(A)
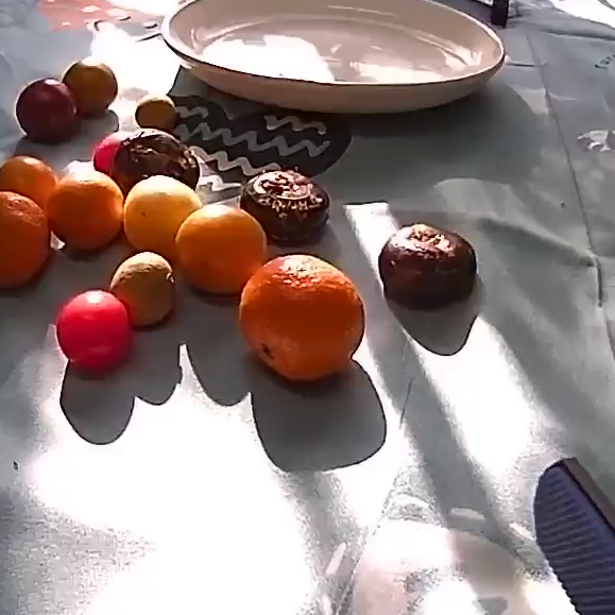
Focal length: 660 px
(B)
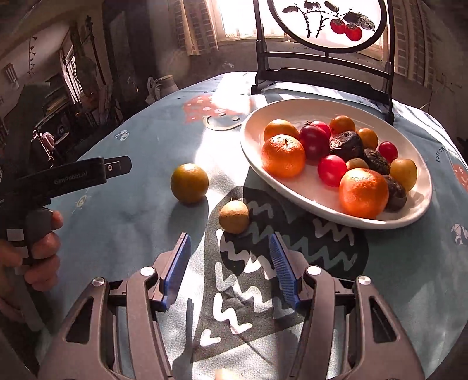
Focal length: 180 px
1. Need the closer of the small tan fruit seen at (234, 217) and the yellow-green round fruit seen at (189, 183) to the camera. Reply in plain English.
The small tan fruit is nearer.
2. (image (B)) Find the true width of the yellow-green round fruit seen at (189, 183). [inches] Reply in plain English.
Probably around 1.5 inches.
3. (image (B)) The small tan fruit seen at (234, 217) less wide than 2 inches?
yes
